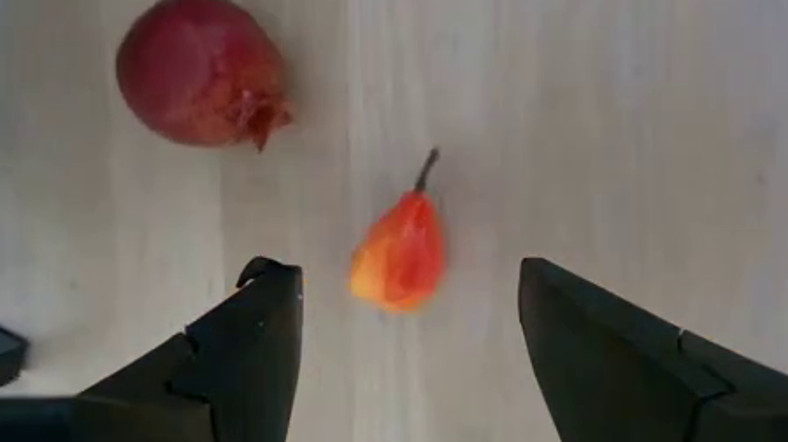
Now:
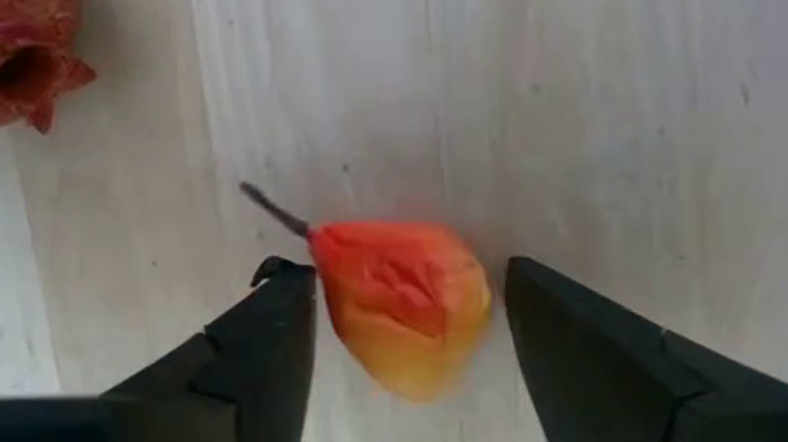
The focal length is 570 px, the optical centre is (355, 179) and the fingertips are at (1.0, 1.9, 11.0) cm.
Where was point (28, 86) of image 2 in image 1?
[256, 124]
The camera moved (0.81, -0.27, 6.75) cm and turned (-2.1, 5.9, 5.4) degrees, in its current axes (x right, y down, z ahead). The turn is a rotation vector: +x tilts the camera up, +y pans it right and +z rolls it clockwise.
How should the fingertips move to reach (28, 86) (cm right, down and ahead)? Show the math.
Match in image 1: (256, 124)
Lens distortion: small
Corrected for the turn = (256, 124) rotated by (2.1, -5.9, -5.4) degrees = (188, 114)
Parallax in x = 188 - 28 = 160 px
Pixels from centre = 188 - 355 = -167 px
Depth = (focal length * move right - pixels from centre * move ahead) / parallax = (570 * 0.81 - (-167) * 6.75) / 160 = (461.7 - (-1127.25)) / 160 = 1588.95 / 160 = 9.9 cm
Right of the camera = (x - centre x) * depth / focal length = (28 - 355) * 9.9 / 570 = -5.7 cm
Down from the camera = (y - centre y) * depth / focal length = (86 - 179) * 9.9 / 570 = -1.6 cm
From the fingertips = (right, down, depth) - fingertips = (-5.7, -1.6, 9.9) - (1.0, 1.9, 11.0) = (-6.7, -3.5, -1.1) cm
Is that point where the fingertips would close? no
